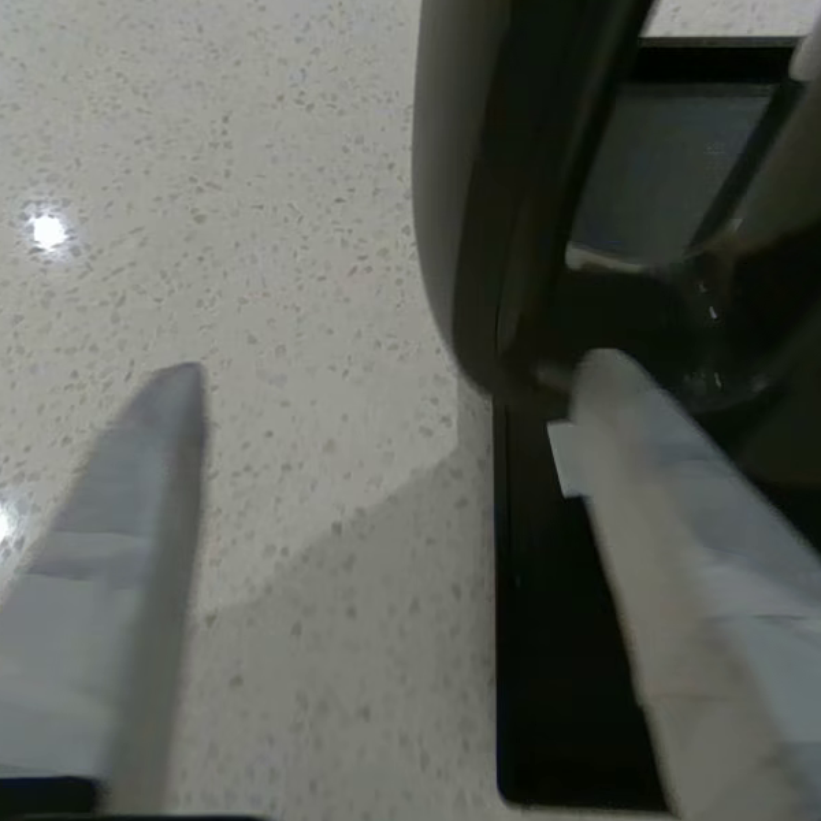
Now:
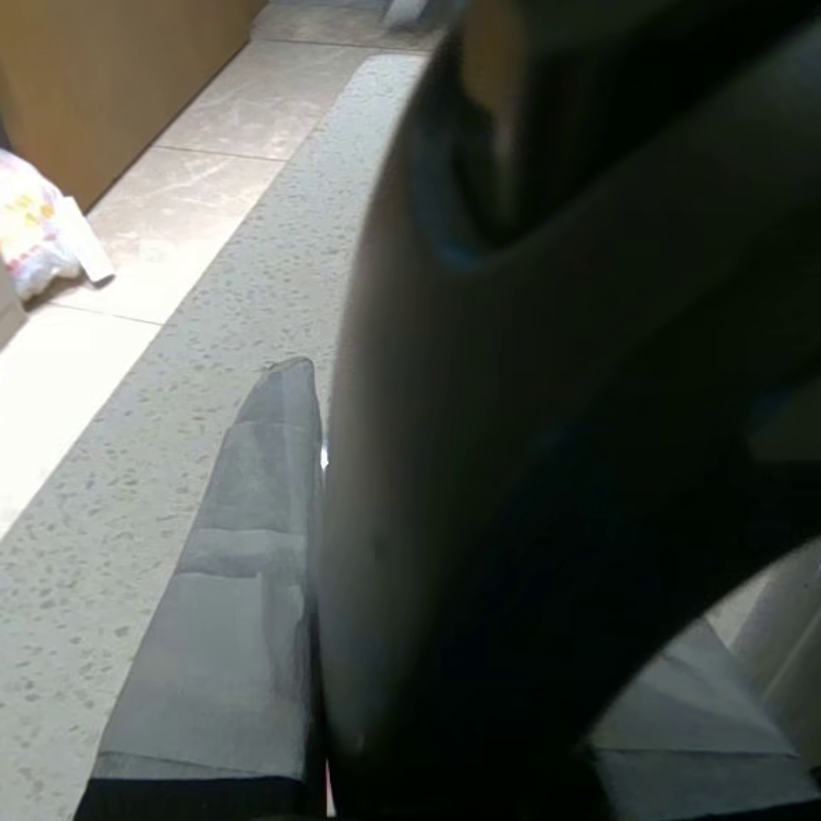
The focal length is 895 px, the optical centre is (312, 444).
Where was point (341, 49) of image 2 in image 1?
out of view
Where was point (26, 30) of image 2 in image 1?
out of view
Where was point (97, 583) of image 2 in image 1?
out of view
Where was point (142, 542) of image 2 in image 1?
out of view
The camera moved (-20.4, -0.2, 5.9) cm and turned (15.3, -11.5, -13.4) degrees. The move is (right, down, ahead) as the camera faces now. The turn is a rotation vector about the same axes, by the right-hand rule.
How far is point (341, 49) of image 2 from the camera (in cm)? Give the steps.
Same point in image 1: out of view, so can't triangulate
Depth by eye ≈ 232.5 cm
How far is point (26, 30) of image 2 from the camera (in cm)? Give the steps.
Same point in image 1: out of view, so can't triangulate
Depth by eye ≈ 166.5 cm
